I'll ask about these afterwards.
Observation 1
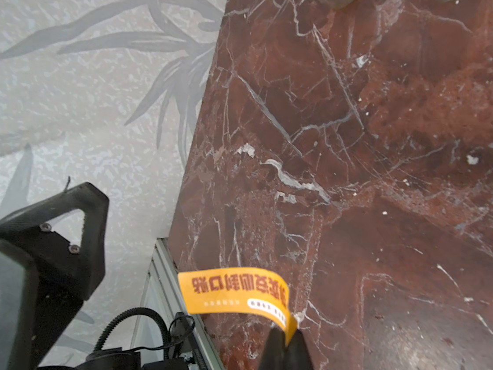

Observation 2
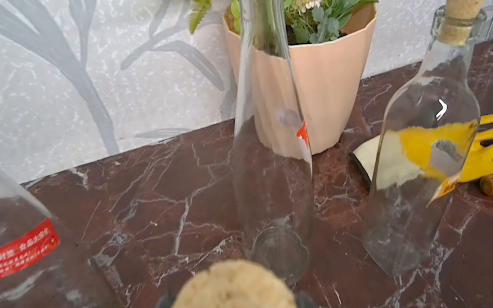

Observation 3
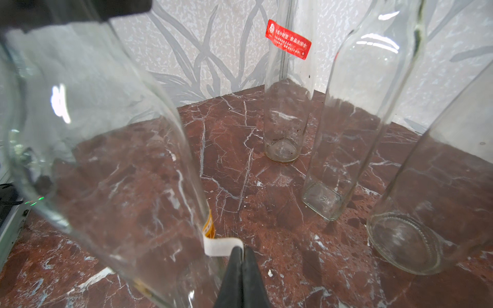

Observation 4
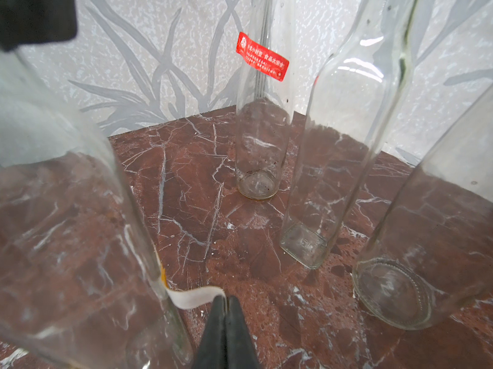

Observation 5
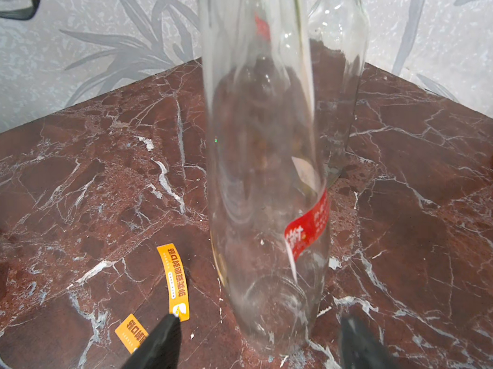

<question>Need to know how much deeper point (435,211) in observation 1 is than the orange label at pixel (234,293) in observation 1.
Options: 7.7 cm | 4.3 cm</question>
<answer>4.3 cm</answer>
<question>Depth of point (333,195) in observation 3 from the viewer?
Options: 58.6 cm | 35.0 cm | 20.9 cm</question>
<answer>20.9 cm</answer>
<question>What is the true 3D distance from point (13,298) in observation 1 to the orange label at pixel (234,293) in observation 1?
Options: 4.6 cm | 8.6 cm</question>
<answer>8.6 cm</answer>
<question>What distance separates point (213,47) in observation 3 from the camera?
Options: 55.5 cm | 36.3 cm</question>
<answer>55.5 cm</answer>
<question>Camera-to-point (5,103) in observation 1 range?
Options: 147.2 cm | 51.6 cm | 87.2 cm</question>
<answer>51.6 cm</answer>
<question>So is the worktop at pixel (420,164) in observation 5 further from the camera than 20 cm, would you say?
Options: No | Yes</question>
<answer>Yes</answer>
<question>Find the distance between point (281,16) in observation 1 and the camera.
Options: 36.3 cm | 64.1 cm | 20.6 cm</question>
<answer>36.3 cm</answer>
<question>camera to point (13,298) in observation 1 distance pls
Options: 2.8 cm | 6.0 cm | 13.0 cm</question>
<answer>13.0 cm</answer>
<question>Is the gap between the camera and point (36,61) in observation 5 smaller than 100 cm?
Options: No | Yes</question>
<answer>Yes</answer>
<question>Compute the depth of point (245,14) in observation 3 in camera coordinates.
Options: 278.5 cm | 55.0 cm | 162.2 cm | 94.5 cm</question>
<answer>55.0 cm</answer>
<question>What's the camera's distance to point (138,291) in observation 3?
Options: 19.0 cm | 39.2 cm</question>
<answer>19.0 cm</answer>
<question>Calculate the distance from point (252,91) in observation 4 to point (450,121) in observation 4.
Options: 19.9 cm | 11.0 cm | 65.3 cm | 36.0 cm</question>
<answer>36.0 cm</answer>
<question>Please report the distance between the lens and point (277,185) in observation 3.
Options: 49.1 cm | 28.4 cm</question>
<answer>28.4 cm</answer>
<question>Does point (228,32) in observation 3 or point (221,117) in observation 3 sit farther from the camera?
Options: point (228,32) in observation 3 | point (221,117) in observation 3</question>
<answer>point (228,32) in observation 3</answer>
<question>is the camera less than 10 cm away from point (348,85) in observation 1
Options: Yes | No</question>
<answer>No</answer>
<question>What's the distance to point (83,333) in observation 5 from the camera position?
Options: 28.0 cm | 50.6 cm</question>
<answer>28.0 cm</answer>
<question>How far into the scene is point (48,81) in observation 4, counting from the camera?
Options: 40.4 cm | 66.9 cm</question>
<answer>40.4 cm</answer>
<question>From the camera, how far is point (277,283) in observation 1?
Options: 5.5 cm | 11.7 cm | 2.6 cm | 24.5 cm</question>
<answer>11.7 cm</answer>
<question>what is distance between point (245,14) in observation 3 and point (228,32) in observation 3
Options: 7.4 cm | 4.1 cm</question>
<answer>7.4 cm</answer>
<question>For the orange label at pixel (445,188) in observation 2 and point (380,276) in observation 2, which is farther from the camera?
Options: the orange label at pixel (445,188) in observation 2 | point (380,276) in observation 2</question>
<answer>point (380,276) in observation 2</answer>
